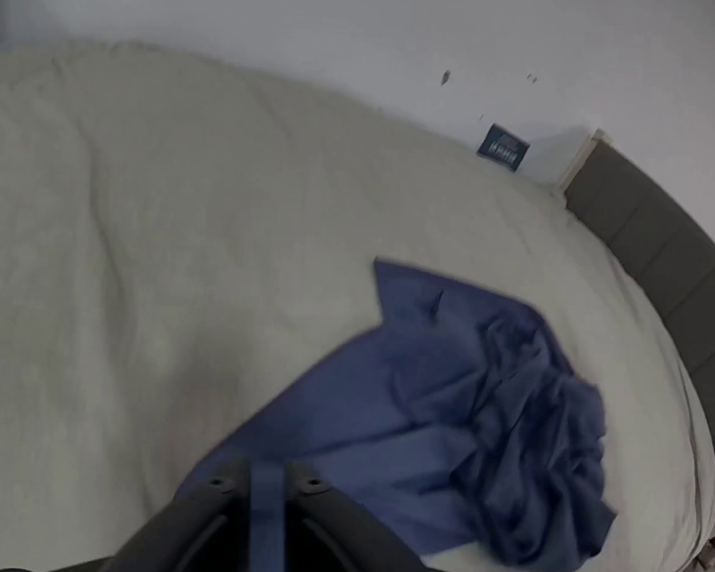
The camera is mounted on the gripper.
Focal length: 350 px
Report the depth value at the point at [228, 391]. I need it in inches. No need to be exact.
7in
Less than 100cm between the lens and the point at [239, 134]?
yes
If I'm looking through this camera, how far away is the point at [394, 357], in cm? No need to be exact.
27cm
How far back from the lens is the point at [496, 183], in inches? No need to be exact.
33in
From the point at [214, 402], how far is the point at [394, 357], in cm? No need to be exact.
14cm
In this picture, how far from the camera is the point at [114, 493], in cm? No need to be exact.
12cm
